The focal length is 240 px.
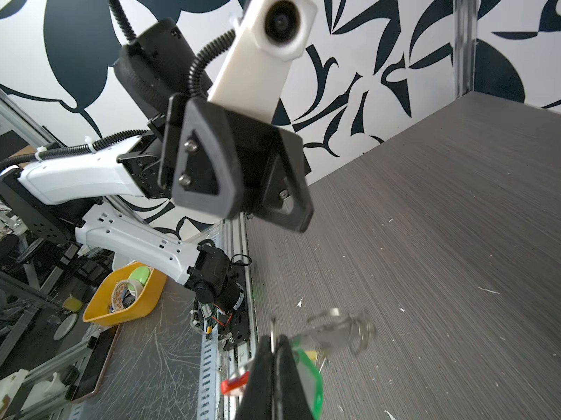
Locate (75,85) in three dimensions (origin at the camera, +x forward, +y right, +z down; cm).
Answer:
(52.2, -46.7, -26.6)

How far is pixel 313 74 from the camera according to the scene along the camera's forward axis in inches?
24.06

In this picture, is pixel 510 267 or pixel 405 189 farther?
pixel 405 189

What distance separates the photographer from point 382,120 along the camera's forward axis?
718 mm

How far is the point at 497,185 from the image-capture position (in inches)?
17.55

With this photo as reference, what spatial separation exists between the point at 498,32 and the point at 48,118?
3.488ft

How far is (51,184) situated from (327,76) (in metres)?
0.608

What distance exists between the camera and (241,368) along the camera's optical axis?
425 mm

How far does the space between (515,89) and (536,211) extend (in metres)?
0.358

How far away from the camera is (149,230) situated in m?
0.436

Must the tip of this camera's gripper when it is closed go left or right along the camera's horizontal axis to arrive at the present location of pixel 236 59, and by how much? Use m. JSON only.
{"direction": "left", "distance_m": 0.024}

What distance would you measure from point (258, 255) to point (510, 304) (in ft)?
1.512

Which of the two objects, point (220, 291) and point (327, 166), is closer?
point (220, 291)

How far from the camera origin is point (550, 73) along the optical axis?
1.646 ft

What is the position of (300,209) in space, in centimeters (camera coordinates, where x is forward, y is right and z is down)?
(12.8, 1.0, 0.0)

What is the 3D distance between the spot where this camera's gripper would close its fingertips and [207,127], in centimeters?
10.6

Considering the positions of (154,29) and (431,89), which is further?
(431,89)

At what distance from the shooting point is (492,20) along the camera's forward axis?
559mm

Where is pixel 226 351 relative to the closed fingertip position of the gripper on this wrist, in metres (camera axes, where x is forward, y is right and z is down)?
(0.365, -0.103, 0.211)

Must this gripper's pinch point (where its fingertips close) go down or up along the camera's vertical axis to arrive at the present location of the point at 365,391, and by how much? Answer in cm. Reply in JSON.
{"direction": "down", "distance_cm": 18.6}

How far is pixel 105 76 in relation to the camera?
1.719ft

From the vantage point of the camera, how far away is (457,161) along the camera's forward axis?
1.704ft

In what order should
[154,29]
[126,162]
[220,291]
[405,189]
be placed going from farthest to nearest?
[405,189] > [220,291] > [126,162] > [154,29]

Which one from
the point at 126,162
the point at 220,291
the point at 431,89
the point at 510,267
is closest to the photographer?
the point at 126,162

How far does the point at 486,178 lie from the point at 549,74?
0.259 metres

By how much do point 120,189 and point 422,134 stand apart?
2.241 ft

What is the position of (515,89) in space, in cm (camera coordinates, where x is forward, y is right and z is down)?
(57.6, 54.8, -26.5)
